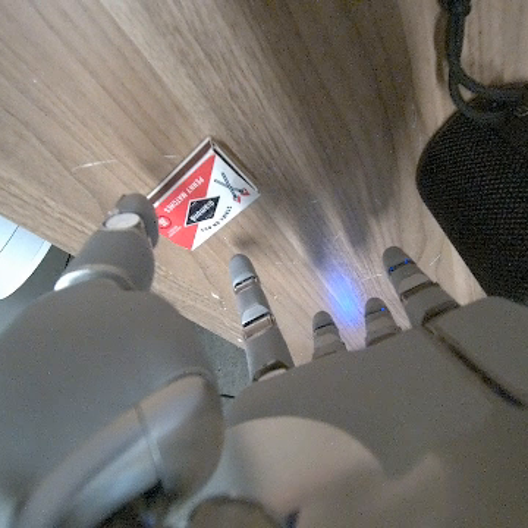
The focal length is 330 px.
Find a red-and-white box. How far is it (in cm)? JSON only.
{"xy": [207, 191], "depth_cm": 16.0}
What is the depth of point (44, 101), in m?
0.129
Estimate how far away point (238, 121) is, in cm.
15.2
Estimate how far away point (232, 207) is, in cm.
17.3
